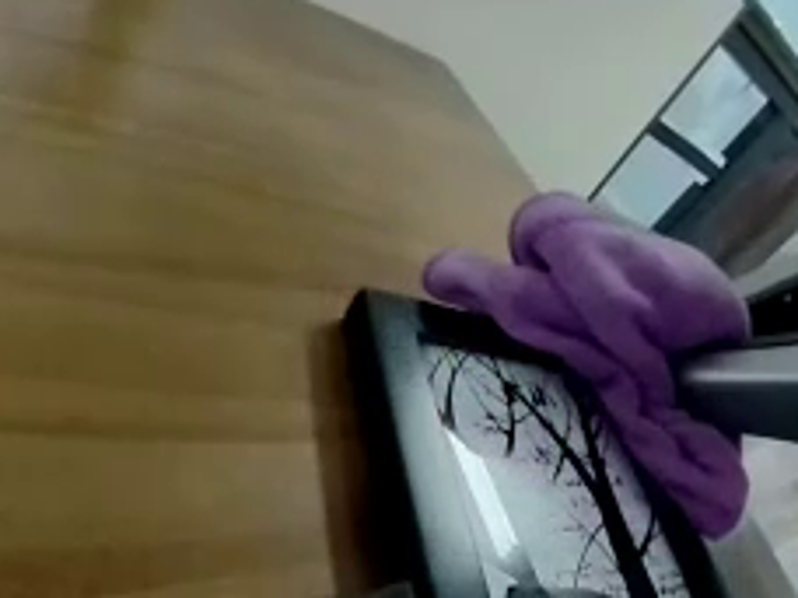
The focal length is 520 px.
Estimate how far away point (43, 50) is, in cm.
16.8
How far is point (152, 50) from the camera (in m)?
0.211
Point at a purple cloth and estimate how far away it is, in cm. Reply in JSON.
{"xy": [596, 292], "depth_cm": 15.9}
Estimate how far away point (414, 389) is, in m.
0.141
